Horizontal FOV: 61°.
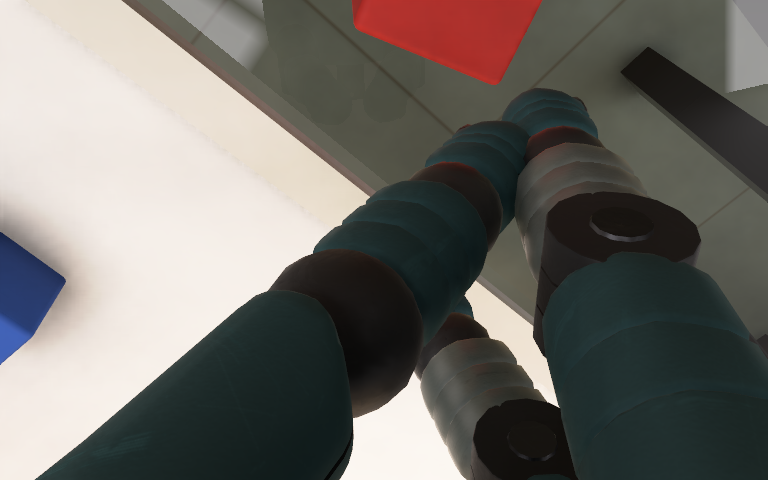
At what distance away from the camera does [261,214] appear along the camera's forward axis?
0.193 meters

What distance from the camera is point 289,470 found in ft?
0.181

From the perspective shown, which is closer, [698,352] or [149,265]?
[698,352]

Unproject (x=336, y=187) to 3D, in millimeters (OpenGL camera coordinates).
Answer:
(-13, 15, -186)

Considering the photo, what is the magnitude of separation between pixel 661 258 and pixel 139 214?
6.14 inches

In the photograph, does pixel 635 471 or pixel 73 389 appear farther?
pixel 73 389

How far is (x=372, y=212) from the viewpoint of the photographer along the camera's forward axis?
0.275 feet

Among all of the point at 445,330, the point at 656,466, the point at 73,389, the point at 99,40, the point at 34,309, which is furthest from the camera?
the point at 73,389

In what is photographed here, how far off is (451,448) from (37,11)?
0.462ft

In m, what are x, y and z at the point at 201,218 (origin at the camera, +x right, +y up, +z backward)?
(-0.053, 0.006, -0.192)

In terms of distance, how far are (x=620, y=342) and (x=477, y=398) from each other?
48 mm

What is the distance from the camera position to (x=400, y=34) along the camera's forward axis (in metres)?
0.141

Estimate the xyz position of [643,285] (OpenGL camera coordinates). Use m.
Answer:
(0.026, -0.005, -0.067)

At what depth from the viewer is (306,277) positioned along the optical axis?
2.79 inches

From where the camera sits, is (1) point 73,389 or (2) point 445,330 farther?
(1) point 73,389

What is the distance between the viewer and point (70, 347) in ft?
0.702

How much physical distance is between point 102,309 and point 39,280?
22 mm

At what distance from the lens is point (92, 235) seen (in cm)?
19.3

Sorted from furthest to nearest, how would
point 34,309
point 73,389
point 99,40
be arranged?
point 73,389 → point 34,309 → point 99,40

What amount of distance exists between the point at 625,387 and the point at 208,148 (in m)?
0.146

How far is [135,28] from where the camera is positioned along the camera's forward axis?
0.526 ft

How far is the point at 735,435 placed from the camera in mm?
50

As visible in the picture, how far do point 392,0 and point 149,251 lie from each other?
0.108 meters
